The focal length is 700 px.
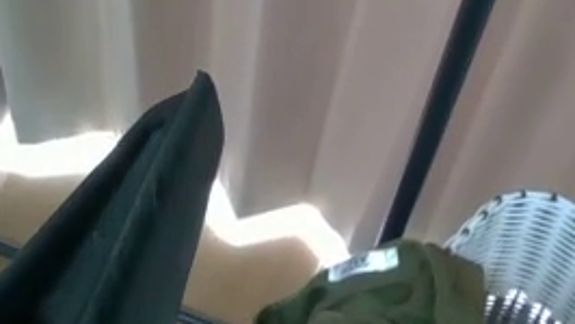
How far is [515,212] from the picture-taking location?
2.190ft

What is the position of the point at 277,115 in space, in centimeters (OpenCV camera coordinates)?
(-0.9, -6.3, 96.6)

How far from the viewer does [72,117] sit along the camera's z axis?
1.100 meters

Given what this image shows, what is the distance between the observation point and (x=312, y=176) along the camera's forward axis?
1024 millimetres

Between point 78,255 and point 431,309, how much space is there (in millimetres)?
395

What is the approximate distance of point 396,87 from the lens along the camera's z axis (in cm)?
88.7

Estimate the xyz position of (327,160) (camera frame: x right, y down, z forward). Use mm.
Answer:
(59, -2, 996)

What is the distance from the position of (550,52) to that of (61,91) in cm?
67.6

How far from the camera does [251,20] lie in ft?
2.865

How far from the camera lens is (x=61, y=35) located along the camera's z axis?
3.232 ft

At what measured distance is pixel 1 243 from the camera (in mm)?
1014

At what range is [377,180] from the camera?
3.294ft

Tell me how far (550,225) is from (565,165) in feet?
0.974

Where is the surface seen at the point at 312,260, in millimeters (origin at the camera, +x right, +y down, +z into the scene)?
(40, 142, 1039)

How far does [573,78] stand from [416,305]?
0.457 meters

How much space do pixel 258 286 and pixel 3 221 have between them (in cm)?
35.1

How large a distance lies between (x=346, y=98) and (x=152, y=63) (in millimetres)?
252

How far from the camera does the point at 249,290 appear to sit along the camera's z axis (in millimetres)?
999
